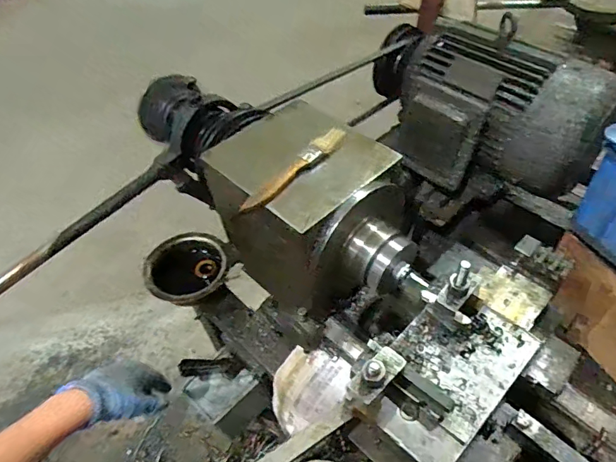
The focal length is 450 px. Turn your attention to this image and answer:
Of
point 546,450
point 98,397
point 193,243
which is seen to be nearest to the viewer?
point 546,450

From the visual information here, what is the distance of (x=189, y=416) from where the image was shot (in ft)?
4.303

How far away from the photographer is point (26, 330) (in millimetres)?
1491

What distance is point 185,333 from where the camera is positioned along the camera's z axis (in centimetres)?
154.6

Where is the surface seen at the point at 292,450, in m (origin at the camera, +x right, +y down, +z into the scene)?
(-0.014, 0.209, 0.418)

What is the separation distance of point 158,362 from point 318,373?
40.76 inches

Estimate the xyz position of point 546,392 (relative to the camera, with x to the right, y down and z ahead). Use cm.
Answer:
(26.7, 18.1, 47.3)

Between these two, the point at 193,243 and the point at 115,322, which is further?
the point at 115,322

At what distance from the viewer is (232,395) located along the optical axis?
700mm

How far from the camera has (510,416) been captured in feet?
1.445

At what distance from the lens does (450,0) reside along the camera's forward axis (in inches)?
33.99

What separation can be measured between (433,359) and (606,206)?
288mm

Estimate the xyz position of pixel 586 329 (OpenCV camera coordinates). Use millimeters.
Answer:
(394, 139, 597)

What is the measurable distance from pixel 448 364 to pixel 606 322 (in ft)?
0.953

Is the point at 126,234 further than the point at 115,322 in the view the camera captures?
Yes

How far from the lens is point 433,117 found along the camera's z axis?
0.648 meters

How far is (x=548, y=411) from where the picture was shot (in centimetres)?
49.5

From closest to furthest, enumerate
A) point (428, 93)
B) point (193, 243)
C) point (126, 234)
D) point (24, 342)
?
point (428, 93) → point (193, 243) → point (24, 342) → point (126, 234)

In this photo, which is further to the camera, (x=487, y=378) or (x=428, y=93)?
(x=428, y=93)

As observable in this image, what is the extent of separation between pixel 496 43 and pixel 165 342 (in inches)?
52.11

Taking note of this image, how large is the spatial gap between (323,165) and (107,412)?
368 millimetres

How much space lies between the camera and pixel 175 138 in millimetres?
628

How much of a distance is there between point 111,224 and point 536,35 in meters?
1.549
